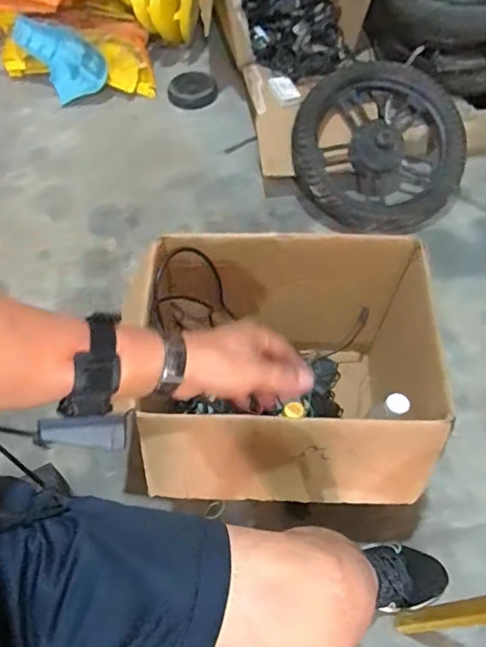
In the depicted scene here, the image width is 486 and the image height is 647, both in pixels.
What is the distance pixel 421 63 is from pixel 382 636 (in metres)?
1.23

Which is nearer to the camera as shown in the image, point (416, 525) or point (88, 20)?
point (416, 525)

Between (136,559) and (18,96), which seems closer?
(136,559)

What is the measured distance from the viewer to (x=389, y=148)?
1.26 m

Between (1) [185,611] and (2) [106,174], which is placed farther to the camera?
(2) [106,174]

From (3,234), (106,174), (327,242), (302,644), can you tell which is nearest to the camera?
(302,644)

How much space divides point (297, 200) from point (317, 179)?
0.197 ft

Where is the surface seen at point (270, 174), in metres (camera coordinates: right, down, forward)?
(0.057, -0.316, 1.256)

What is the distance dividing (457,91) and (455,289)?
0.52 m

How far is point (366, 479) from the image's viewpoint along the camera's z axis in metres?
0.67

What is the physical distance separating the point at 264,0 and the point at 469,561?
1.37 metres

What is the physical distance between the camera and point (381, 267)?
0.84 m

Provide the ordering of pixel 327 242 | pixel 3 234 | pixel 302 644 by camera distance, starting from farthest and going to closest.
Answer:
pixel 3 234 → pixel 327 242 → pixel 302 644

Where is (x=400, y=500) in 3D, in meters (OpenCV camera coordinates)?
(0.215, 0.245, 0.695)

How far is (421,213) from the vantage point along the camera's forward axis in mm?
1229

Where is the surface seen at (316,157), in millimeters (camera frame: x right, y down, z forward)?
(157, -351, 1264)

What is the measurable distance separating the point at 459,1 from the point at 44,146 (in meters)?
1.01

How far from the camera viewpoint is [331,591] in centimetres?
35.4

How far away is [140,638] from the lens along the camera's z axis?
34.3 cm

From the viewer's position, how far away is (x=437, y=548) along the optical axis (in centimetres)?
81.4

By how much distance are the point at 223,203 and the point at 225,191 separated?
0.03 meters

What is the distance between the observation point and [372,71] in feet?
4.32

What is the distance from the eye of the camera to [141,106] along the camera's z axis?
1.54 m
